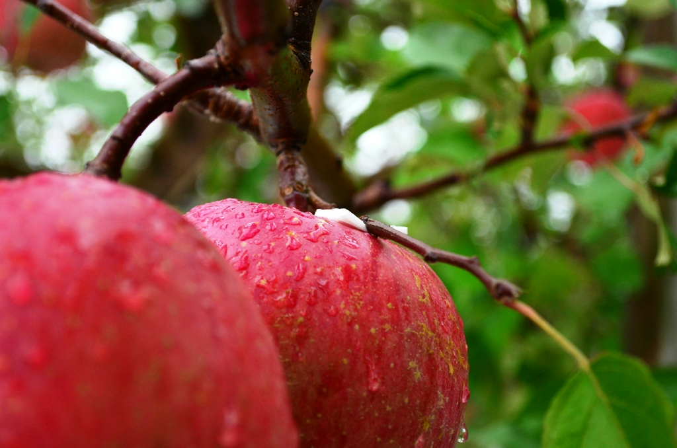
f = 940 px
Determine the distance from the spot at pixel (390, 283) to the green leaf at (405, 95). Tell me briefly.

The spot at pixel (390, 283) and the green leaf at (405, 95) are 23.4 cm apart.

Distance of the green leaf at (405, 95) from the lens? Tell me briefly.

The green leaf at (405, 95) appears at a camera distance of 53.5 cm.

So how far away from us is the spot at pixel (638, 306) in this picture? Tell me briefly.

Measured from the camera, the spot at pixel (638, 306) is 70.9 cm away.

